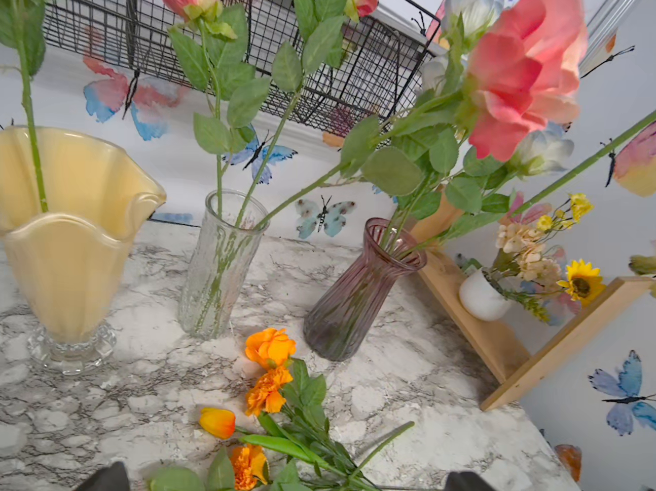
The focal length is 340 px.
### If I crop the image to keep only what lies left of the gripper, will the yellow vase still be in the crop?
yes

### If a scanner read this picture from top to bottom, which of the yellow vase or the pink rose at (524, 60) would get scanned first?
the pink rose

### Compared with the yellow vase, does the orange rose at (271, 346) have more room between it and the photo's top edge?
yes

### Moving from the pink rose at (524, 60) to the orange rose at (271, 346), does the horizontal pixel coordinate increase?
no

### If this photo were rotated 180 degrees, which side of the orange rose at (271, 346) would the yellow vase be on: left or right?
right

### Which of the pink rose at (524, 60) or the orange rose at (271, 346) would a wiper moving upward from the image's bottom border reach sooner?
the orange rose

